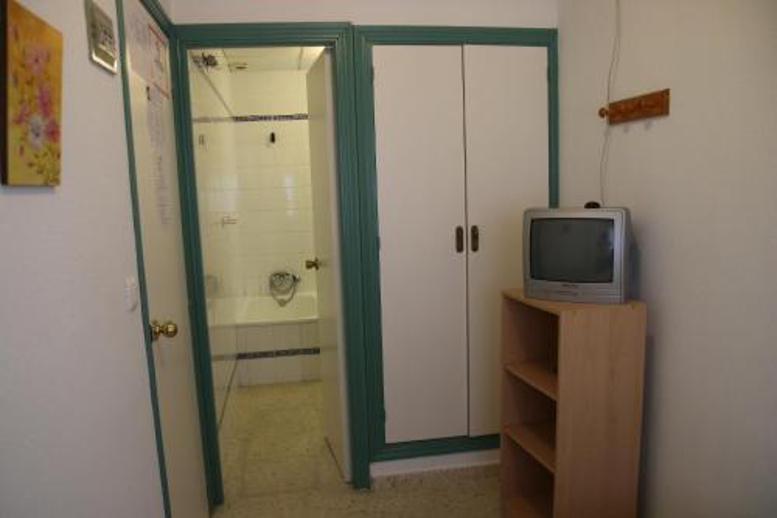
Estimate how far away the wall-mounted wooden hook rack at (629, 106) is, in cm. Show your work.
Edges: (598, 116), (670, 99)
True size ≈ 26.5 cm
Size in pixels = √((670 − 598)² + (116 − 99)²) = 74 px
Focal length ≈ 490 px
Distance from the camera = focal length × true size / size in pixels = 490 × 26.5 / 74 = 175.5 cm
